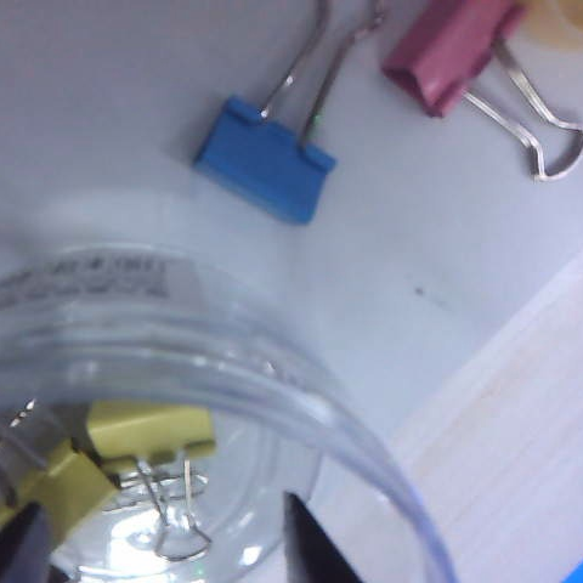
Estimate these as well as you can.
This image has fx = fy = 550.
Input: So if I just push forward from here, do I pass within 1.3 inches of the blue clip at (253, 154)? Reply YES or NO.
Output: NO.
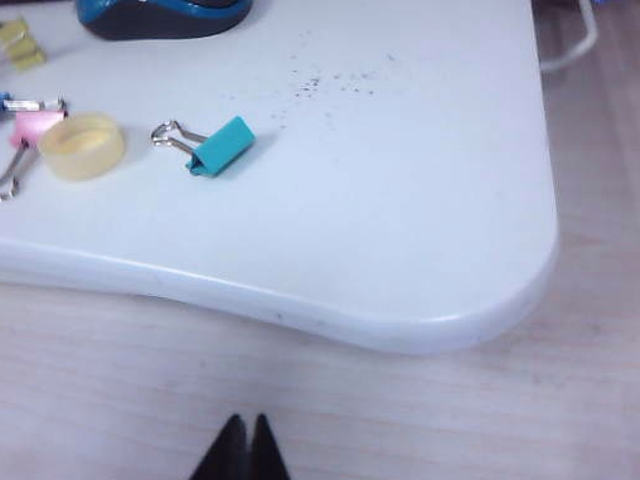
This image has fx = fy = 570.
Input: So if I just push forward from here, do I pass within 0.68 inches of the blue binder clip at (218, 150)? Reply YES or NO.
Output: NO.
